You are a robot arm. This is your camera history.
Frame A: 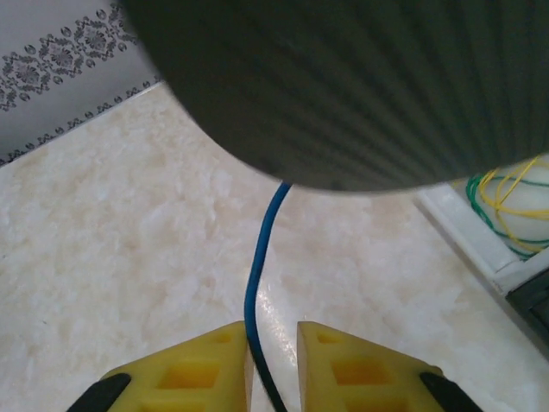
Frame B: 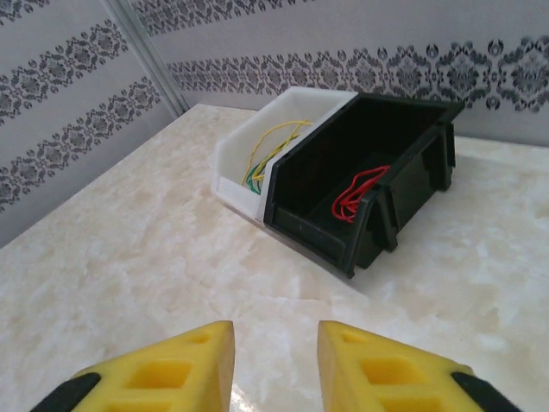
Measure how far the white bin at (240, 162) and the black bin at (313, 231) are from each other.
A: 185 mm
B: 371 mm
A: 185 mm
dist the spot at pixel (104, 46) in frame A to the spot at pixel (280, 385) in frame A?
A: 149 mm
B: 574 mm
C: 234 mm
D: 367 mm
B: 574 mm
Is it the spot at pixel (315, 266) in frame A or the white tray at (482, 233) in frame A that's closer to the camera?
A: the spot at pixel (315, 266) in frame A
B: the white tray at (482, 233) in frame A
B: the white tray at (482, 233) in frame A
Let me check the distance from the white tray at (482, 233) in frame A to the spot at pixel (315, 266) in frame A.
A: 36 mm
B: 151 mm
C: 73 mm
B: 151 mm
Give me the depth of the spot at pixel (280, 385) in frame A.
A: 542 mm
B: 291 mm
B: 291 mm
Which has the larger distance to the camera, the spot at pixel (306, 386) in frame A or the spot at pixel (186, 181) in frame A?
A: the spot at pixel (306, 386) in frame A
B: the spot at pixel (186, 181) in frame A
B: the spot at pixel (186, 181) in frame A
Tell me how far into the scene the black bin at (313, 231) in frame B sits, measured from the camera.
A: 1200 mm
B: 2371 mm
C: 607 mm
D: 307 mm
D: 307 mm
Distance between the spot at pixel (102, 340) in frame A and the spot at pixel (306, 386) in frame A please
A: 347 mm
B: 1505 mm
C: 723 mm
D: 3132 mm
A: 347 mm
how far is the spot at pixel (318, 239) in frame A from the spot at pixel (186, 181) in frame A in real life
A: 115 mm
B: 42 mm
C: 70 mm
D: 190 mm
D: 190 mm
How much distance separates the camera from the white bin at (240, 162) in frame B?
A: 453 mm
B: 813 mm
A: 453 mm
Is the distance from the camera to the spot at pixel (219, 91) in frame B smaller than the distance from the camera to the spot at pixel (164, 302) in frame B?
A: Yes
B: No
B: No
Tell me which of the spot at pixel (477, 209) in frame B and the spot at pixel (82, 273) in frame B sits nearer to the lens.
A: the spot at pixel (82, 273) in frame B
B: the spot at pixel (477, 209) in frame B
B: the spot at pixel (477, 209) in frame B
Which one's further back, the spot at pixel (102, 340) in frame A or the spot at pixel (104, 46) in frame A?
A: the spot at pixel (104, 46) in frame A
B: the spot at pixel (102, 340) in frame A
A: the spot at pixel (104, 46) in frame A
